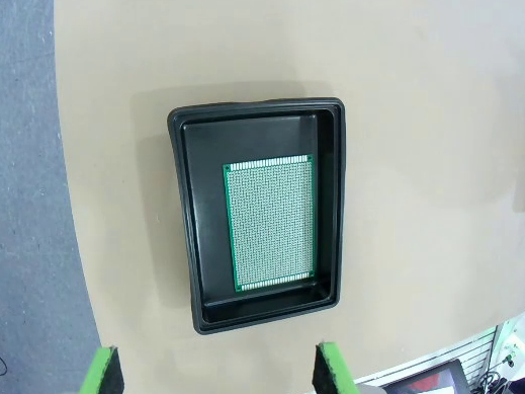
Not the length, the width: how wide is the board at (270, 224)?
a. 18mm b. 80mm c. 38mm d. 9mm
b
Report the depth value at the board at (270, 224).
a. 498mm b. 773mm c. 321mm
c
